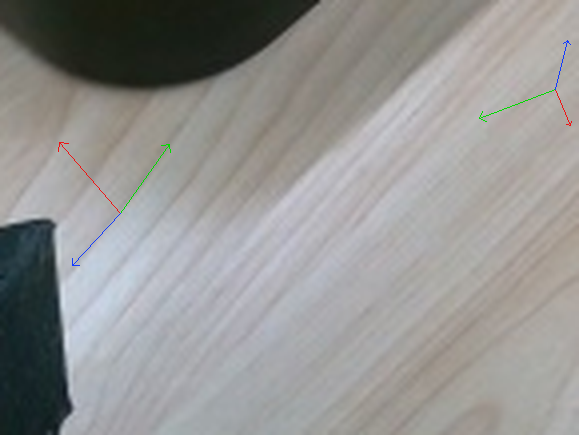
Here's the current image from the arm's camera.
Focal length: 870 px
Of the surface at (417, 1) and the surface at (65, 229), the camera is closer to the surface at (65, 229).
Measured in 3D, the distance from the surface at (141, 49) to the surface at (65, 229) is 4 cm.
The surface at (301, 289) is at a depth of 18 cm.
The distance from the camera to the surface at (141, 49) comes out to 20 cm.
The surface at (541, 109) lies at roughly 20 cm from the camera.
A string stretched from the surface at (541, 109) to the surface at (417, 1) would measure 4 cm.
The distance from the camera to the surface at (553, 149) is 20 cm.
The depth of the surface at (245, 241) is 19 cm.
